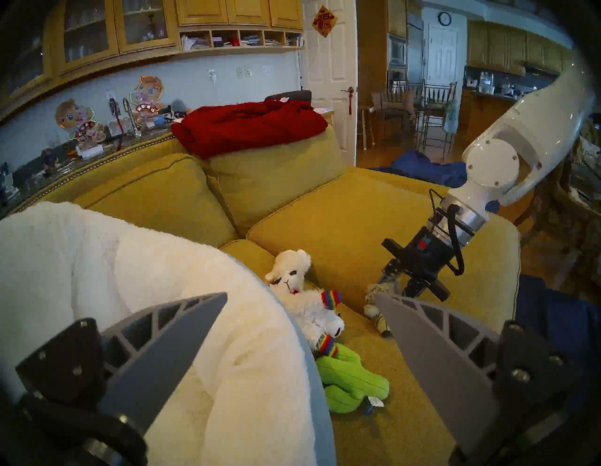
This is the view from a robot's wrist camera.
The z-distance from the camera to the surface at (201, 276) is 239mm.
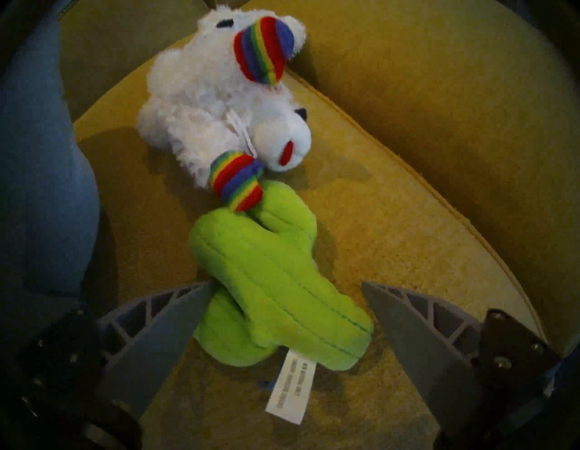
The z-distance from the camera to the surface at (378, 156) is 169mm.
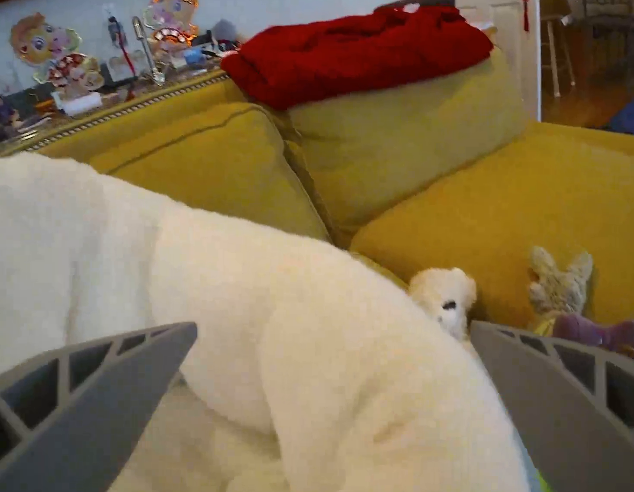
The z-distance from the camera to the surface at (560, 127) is 976mm.
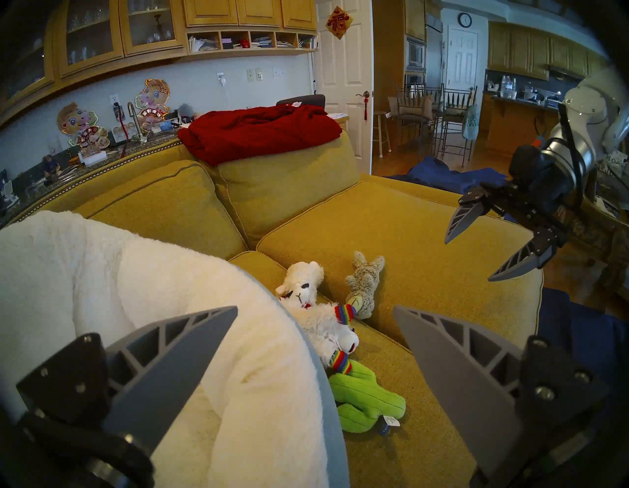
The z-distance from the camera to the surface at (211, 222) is 621mm.
